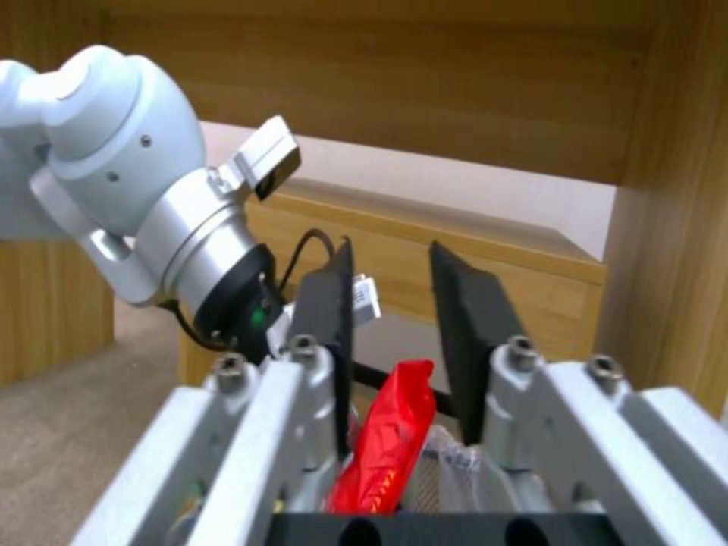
Which is at a greater distance from the camera, the long red wrapper near (383,444) or point (701,351)? Reply in plain English.
=> Depth comparison of the long red wrapper near (383,444) and point (701,351): the farther is point (701,351).
Which object has the greater depth, point (280,108) or point (647,376)? Reply in plain English.
=> Of point (280,108) and point (647,376), the one farther from the camera is point (280,108).
Seen from the camera, which is farther off, point (108,109) or point (535,205)? Reply in plain English.
=> Checking point (108,109) against point (535,205), the farther from the camera turns out to be point (535,205).
